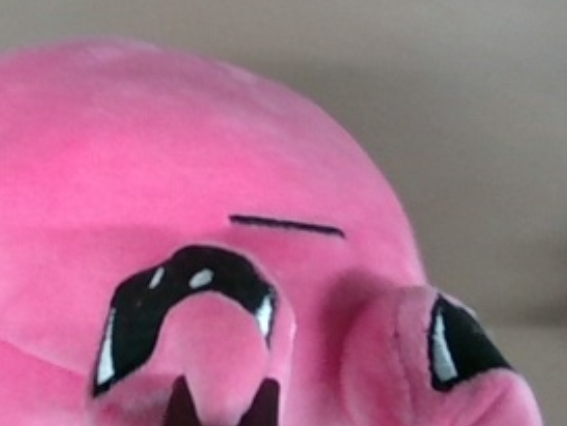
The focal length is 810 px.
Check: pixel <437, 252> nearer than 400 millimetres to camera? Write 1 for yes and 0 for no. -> 0
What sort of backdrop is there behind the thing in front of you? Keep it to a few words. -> A plain greyish-beige surface
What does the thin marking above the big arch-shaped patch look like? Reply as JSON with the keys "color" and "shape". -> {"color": "black", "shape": "straight line"}
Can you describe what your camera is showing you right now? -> A rounded pink plush toy with black and white details fills most of my view. Two dark tips, which look like my gripper's, are at the bottom edge in front of it. Behind the toy is a plain, blurry background.
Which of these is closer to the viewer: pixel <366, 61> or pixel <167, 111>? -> pixel <167, 111>
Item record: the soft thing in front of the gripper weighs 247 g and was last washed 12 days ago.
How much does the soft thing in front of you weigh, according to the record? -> According to the record, it weighs 247 g.
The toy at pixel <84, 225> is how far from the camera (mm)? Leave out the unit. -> 199
